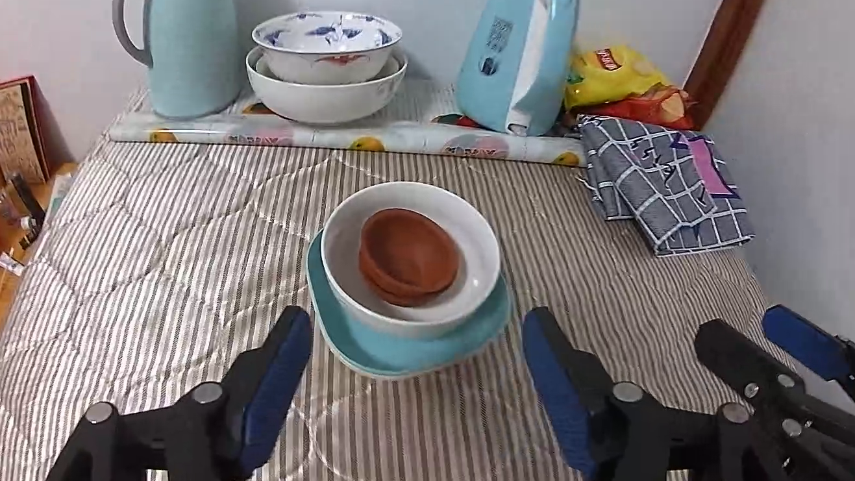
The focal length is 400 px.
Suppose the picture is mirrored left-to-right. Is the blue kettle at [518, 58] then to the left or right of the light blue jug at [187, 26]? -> left
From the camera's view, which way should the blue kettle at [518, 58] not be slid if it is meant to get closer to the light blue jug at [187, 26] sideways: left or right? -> right
